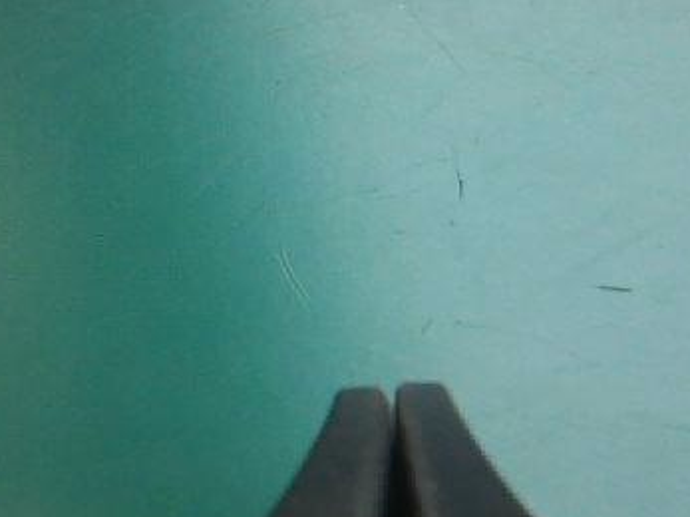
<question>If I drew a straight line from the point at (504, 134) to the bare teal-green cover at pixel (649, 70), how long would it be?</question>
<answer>Around 49 mm.</answer>
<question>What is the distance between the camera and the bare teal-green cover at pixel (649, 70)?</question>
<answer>Close to 291 mm.</answer>
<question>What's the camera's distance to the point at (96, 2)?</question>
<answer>It's 315 mm away.</answer>
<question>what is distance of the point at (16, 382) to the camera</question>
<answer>Looks like 267 mm.</answer>
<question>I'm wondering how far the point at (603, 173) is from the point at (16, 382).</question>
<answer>Roughly 171 mm.</answer>
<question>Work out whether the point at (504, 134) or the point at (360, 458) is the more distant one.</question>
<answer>The point at (504, 134) is the farther one.</answer>
